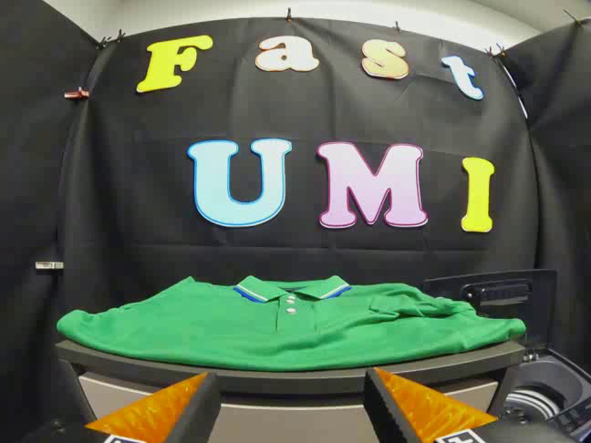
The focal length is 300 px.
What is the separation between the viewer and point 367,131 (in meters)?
0.954

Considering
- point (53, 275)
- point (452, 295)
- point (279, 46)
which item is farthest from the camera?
point (279, 46)

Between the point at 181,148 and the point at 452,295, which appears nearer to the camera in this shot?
the point at 452,295

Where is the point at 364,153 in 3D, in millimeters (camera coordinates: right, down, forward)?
(225, -261, 949)

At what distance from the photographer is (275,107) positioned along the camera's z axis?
0.922 metres

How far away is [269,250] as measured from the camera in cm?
90.7

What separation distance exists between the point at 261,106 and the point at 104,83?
629mm

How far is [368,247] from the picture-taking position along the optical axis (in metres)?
0.942

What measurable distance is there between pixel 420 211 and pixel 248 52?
35.18 inches

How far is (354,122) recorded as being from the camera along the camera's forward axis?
3.125 ft

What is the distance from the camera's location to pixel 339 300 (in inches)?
13.45

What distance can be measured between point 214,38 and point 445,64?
0.946 metres

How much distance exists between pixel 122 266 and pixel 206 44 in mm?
960

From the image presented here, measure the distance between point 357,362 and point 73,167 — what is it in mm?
1034

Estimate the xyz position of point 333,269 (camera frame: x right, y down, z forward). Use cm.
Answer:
(12.1, 17.3, 93.1)

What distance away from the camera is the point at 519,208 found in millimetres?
972

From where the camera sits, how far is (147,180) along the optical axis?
0.855 m

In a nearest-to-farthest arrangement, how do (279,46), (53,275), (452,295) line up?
(452,295) < (53,275) < (279,46)

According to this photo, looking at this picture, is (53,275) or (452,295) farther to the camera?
(53,275)

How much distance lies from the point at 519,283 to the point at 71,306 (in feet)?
4.099

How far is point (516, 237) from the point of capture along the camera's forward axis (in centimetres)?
96.3

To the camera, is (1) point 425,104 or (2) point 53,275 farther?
(1) point 425,104

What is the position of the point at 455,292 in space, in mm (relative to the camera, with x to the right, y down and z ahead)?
(302, 145, 490)
